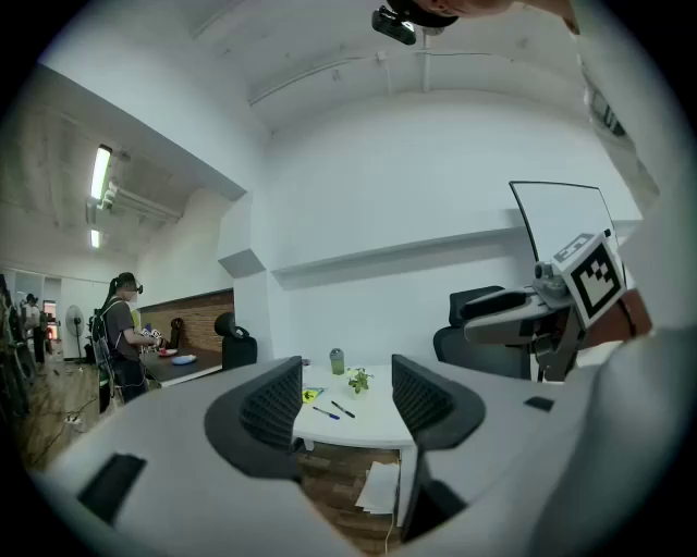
Given pixel (x=289, y=211) and pixel (x=276, y=140), return the one farther from the camera. Pixel (x=276, y=140)
Is pixel (x=445, y=234) nearer to the point the photo was taken from than pixel (x=363, y=366)? Write 1 for yes and 0 for no. 1
does pixel (x=279, y=194) sit closer to the lens than pixel (x=440, y=150) does
Write 1 for yes and 0 for no. 0
What depth would a depth sensor at the camera report for pixel (x=418, y=344)? 99.2 centimeters
